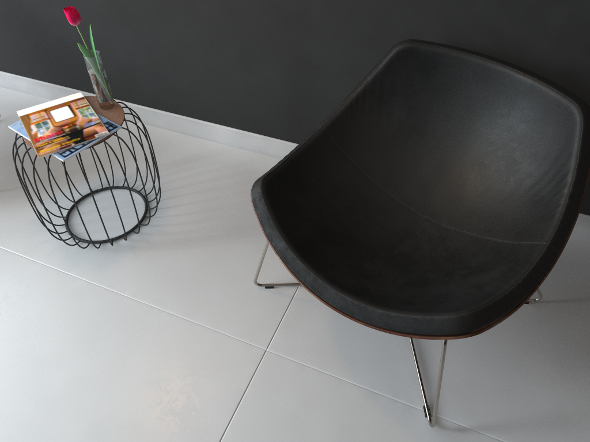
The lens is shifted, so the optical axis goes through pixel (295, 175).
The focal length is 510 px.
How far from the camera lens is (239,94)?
2.10m

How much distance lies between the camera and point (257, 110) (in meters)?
2.11

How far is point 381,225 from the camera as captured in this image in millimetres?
1532

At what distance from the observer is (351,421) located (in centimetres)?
137

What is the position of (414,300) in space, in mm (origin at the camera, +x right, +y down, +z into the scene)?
(292, 305, 1243)

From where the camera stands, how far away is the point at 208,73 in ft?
6.89

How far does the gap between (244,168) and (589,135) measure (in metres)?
1.32

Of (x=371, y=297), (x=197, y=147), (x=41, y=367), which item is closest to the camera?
(x=371, y=297)

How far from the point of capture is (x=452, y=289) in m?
1.27

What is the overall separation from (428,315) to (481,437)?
482 millimetres

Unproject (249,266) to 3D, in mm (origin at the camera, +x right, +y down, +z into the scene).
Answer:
(-158, 317, 1777)

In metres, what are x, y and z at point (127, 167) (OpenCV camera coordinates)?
(-0.72, -0.04, 2.20)

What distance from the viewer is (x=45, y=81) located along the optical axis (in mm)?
2553

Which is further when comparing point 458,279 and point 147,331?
point 147,331

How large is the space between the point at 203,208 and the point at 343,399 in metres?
0.91

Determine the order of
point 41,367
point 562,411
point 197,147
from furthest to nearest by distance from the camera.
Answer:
1. point 197,147
2. point 41,367
3. point 562,411

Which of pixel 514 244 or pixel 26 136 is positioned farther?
pixel 26 136

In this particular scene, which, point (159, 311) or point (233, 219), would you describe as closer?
point (159, 311)

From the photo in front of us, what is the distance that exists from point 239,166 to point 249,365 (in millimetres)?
922

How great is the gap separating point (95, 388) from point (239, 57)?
1244 mm

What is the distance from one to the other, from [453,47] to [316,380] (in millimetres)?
1059

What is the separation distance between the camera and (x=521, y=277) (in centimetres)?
118

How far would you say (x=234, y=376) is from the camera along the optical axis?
4.83 ft
